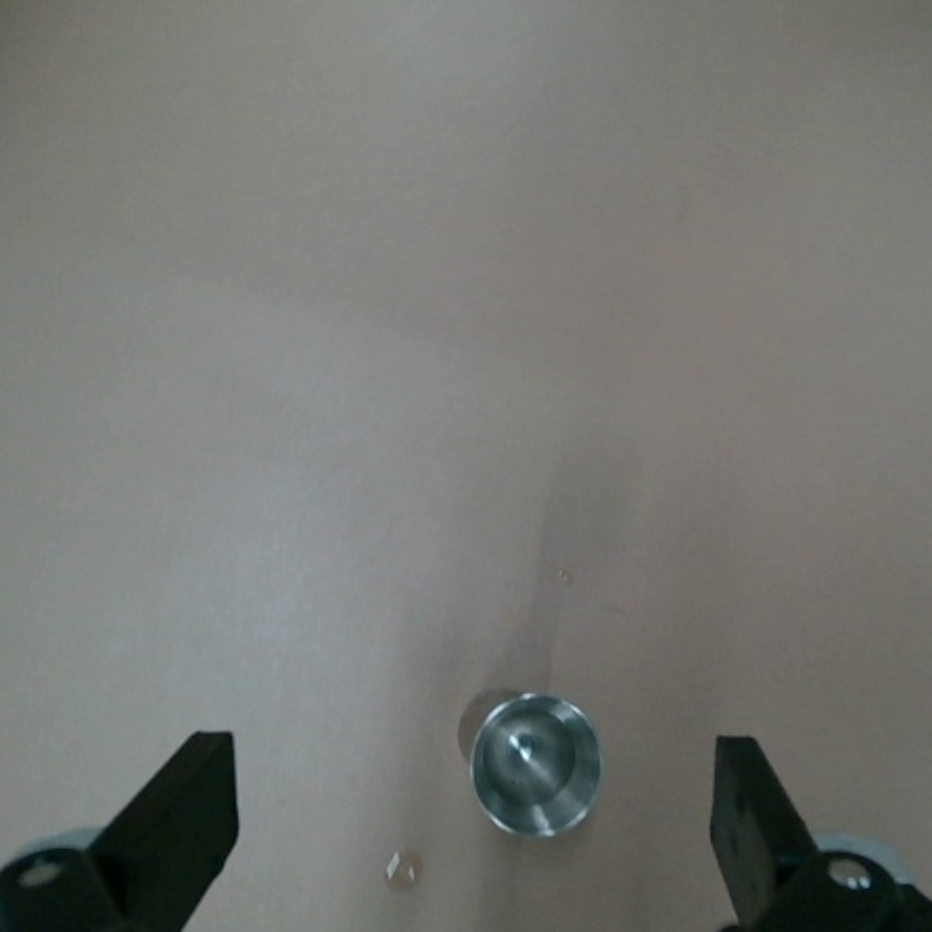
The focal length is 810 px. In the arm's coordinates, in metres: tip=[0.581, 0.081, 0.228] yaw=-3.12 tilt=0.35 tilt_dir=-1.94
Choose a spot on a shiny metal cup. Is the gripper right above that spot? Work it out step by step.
Shiny metal cup: at (533, 753)
Spot straight below the gripper: (446, 682)
Gap right in the picture ~ 0.030 m
Gap up in the picture ~ -0.021 m
Picture right, in the arm's axes = (cos(yaw), sin(yaw)) = (cos(-3.12), sin(-3.12)) = (-1.000, -0.022)
Picture up, in the arm's axes = (-sin(yaw), cos(yaw)) = (0.022, -1.000)
Move = gap right * picture right + gap up * picture up = 0.030 * (-1.000, -0.022) + (-0.021) * (0.022, -1.000) = (-0.030, 0.020) m
Goal = tip + move = (0.581, 0.081) + (-0.030, 0.020) = (0.551, 0.101) m
Length of the move = sqrt((-0.030)**2 + 0.020**2) = 0.036 m
Lined up (within 0.02 m)? 0.036 >= 0.02, so no
